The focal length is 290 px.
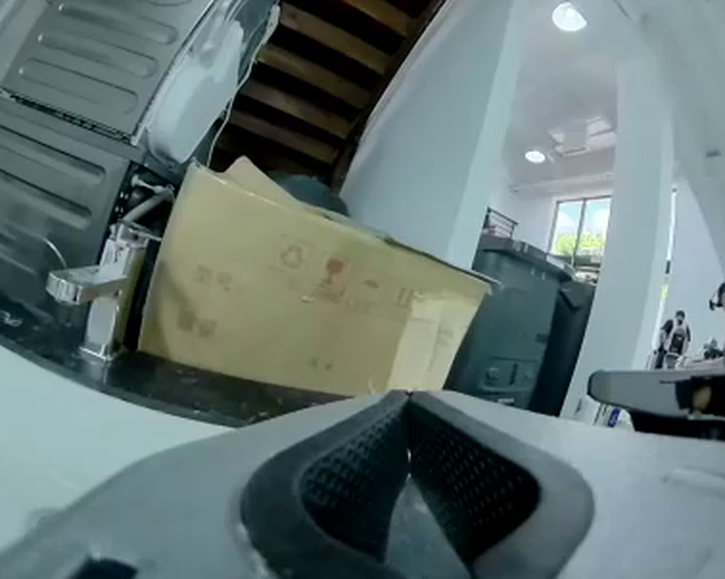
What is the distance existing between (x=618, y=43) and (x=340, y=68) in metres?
1.676

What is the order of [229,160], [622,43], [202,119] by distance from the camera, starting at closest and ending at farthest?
[202,119], [622,43], [229,160]

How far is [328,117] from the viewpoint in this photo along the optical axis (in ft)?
6.021

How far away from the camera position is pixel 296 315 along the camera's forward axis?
1.401 ft

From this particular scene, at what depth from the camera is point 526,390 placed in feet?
3.470

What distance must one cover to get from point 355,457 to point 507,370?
43.08 inches

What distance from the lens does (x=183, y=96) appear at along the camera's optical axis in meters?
0.567

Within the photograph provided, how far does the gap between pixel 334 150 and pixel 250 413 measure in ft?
6.938

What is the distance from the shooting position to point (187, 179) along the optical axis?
37.0 cm

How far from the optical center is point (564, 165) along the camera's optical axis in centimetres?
308.6

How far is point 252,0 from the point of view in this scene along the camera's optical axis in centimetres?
62.7

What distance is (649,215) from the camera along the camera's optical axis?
2.771 feet

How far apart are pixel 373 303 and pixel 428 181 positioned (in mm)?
687

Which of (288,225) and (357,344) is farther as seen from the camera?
(357,344)

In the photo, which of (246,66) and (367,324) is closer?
(367,324)

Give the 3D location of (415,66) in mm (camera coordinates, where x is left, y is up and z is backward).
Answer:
(-319, 1519, -1605)

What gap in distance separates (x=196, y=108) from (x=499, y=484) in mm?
921

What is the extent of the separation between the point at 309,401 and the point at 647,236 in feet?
4.477

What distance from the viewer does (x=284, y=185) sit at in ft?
4.101

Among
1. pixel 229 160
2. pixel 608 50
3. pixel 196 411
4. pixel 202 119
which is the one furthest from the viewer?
pixel 229 160

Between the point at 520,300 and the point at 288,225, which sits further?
the point at 520,300

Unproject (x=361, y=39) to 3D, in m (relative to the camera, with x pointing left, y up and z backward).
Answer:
(0.056, 1.489, -1.372)

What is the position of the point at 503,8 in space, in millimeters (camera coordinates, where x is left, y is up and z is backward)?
(-526, 1112, -743)
